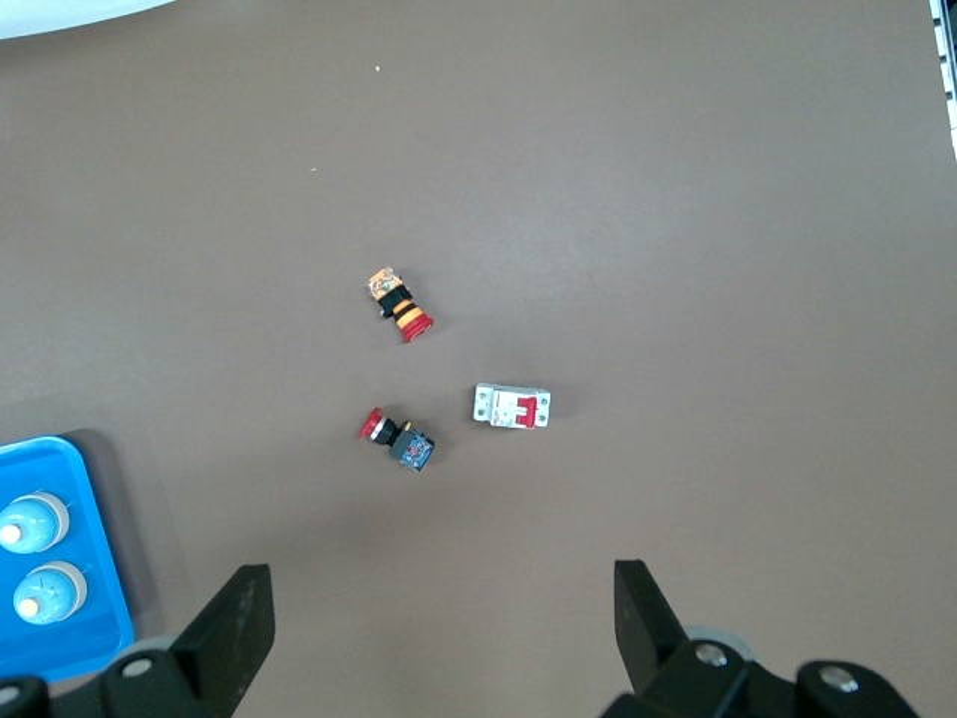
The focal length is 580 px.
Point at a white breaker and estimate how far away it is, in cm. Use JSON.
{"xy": [513, 407], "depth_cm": 58.1}
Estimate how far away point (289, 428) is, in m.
0.65
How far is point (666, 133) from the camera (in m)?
0.63
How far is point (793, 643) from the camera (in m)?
0.67
